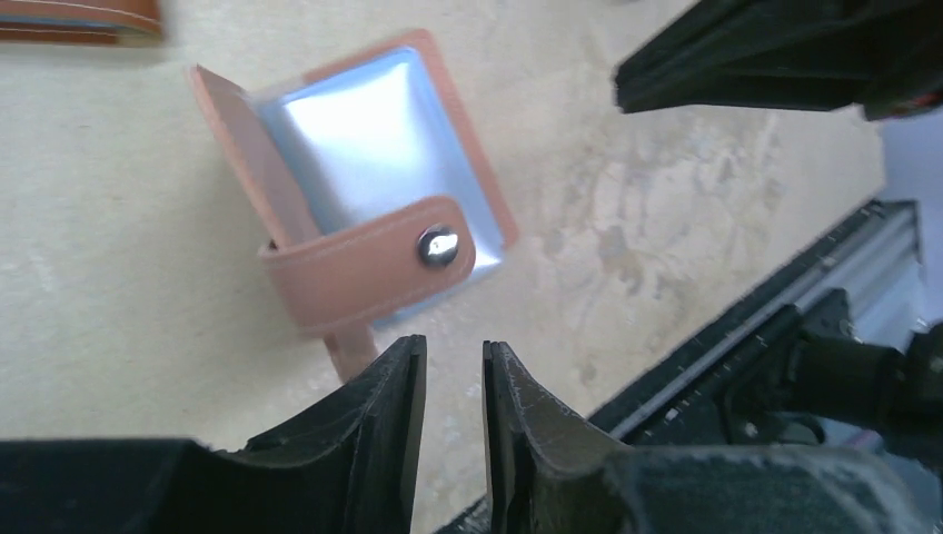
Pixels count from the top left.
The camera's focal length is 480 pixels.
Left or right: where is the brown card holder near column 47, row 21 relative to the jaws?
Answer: left
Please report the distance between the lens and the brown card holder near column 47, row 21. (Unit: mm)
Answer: 136
